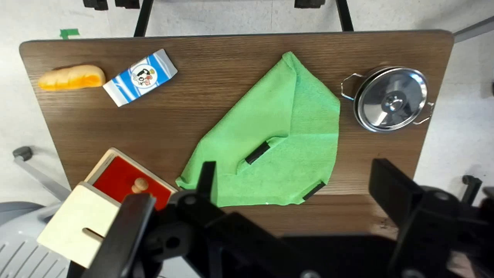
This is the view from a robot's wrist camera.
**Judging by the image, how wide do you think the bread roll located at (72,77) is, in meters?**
0.033

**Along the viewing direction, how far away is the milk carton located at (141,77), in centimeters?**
39.4

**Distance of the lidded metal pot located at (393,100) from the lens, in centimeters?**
41.0

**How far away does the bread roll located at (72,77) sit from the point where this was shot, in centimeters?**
41.6

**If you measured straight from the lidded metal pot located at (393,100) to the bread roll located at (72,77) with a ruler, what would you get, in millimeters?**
470

